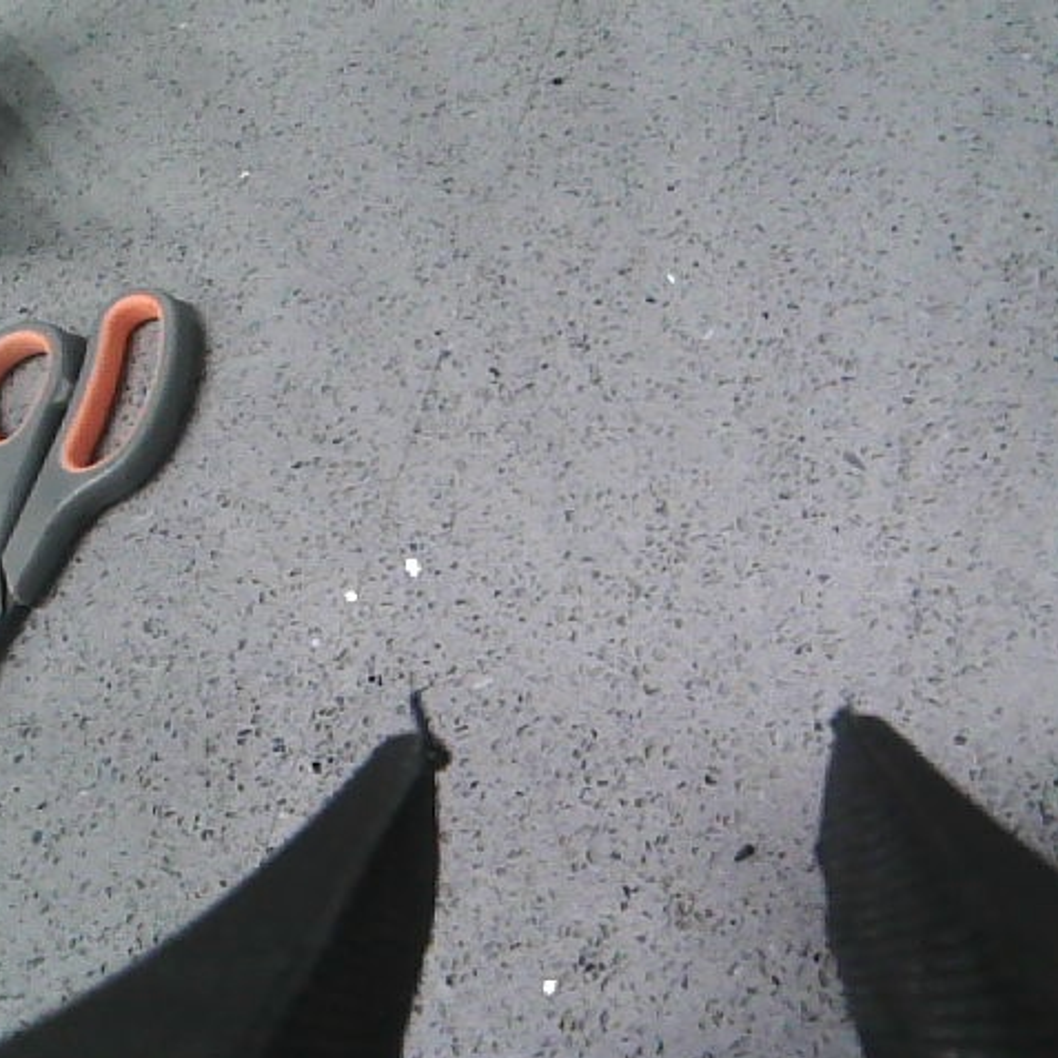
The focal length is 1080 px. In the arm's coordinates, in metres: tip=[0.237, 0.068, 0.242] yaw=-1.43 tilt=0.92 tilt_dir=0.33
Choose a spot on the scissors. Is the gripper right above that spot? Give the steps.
Scissors: at (47, 482)
Spot straight below the gripper: (792, 972)
Gap right in the picture: about -0.196 m
Gap up in the picture: about 0.139 m
Picture right, in the arm's axes = (cos(yaw), sin(yaw)) = (cos(-1.43), sin(-1.43)) = (0.140, -0.990)
Picture up, in the arm's axes = (-sin(yaw), cos(yaw)) = (0.990, 0.140)
Move = gap right * picture right + gap up * picture up = -0.196 * (0.140, -0.990) + 0.139 * (0.990, 0.140) = (0.110, 0.214) m
Goal = tip + move = (0.237, 0.068) + (0.110, 0.214) = (0.347, 0.282) m
Length of the move = sqrt(0.110^2 + 0.214^2) = 0.241 m
Lined up (within 0.02 m)? 0.241 >= 0.02, so no
